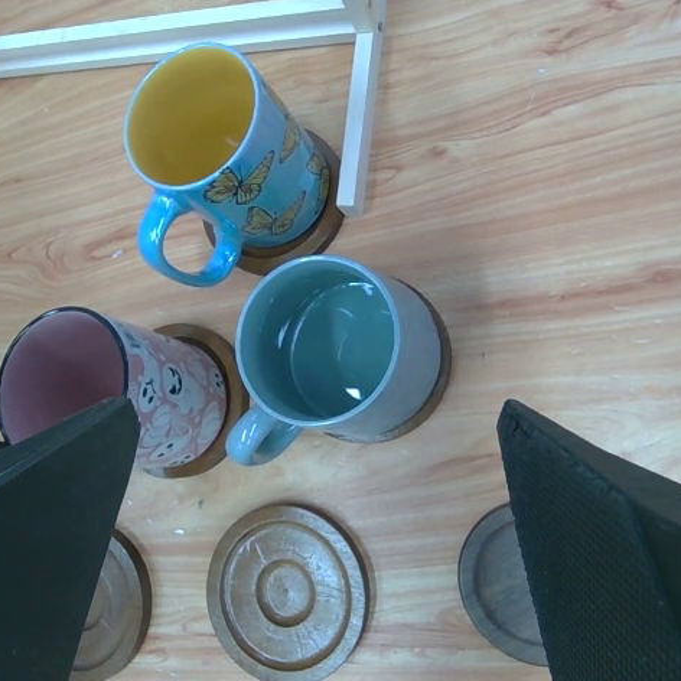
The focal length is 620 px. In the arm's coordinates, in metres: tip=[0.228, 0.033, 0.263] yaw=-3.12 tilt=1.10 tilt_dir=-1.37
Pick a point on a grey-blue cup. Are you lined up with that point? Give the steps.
Grey-blue cup: at (338, 342)
Spot straight below the gripper: (459, 441)
Offset right in the picture ≈ -0.074 m
Offset up in the picture ≈ 0.063 m
Picture right, in the arm's axes = (cos(yaw), sin(yaw)) = (cos(-3.12), sin(-3.12)) = (-1.000, -0.022)
Picture up, in the arm's axes = (-sin(yaw), cos(yaw)) = (0.022, -1.000)
Move = offset right × picture right + offset up × picture up = -0.074 × (-1.000, -0.022) + 0.063 × (0.022, -1.000) = (0.075, -0.061) m
Target = tip + move = (0.228, 0.033) + (0.075, -0.061) = (0.303, -0.028) m
Length of the move = √(0.075² + (-0.061)²) = 0.097 m
Lined up (within 0.02 m)? 0.097 ≥ 0.02, so no
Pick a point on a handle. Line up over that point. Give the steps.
Handle: at (261, 436)
Spot straight below the gripper: (459, 441)
Offset right in the picture ≈ -0.094 m
Offset up in the picture ≈ 0.000 m
Picture right, in the arm's axes = (cos(yaw), sin(yaw)) = (cos(-3.12), sin(-3.12)) = (-1.000, -0.022)
Picture up, in the arm's axes = (-sin(yaw), cos(yaw)) = (0.022, -1.000)
Move = offset right × picture right + offset up × picture up = -0.094 × (-1.000, -0.022) + 0.000 × (0.022, -1.000) = (0.094, 0.002) m
Target = tip + move = (0.228, 0.033) + (0.094, 0.002) = (0.322, 0.035) m
Length of the move = √(0.094² + 0.002²) = 0.094 m
Lined up before the move (within 0.02 m)? 0.094 ≥ 0.02, so no
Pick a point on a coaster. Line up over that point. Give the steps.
Coaster: at (287, 569)
Spot straight below the gripper: (459, 441)
Offset right in the picture ≈ -0.112 m
Offset up in the picture ≈ -0.081 m
Picture right, in the arm's axes = (cos(yaw), sin(yaw)) = (cos(-3.12), sin(-3.12)) = (-1.000, -0.022)
Picture up, in the arm's axes = (-sin(yaw), cos(yaw)) = (0.022, -1.000)
Move = offset right × picture right + offset up × picture up = -0.112 × (-1.000, -0.022) + (-0.081) × (0.022, -1.000) = (0.110, 0.083) m
Target = tip + move = (0.228, 0.033) + (0.110, 0.083) = (0.338, 0.116) m
Length of the move = √(0.110² + 0.083²) = 0.138 m
Lined up before the move (within 0.02 m)? 0.138 ≥ 0.02, so no
